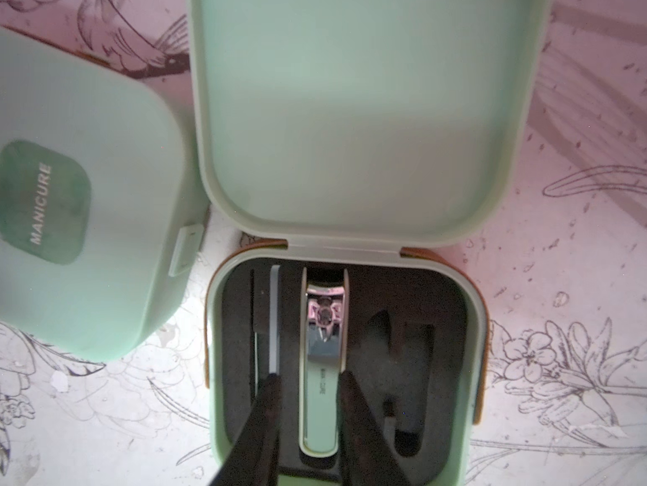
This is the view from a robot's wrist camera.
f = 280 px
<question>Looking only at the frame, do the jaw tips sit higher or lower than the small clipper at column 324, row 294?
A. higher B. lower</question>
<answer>B</answer>
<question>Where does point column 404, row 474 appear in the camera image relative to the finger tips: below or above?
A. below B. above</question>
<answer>A</answer>
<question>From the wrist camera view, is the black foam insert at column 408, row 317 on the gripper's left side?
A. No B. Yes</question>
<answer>A</answer>
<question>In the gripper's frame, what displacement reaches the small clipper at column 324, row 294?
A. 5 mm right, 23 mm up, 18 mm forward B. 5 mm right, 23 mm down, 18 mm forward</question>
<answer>A</answer>
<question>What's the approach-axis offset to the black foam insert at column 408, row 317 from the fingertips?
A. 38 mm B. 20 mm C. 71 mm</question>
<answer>B</answer>
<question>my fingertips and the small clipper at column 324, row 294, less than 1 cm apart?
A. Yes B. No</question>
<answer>B</answer>
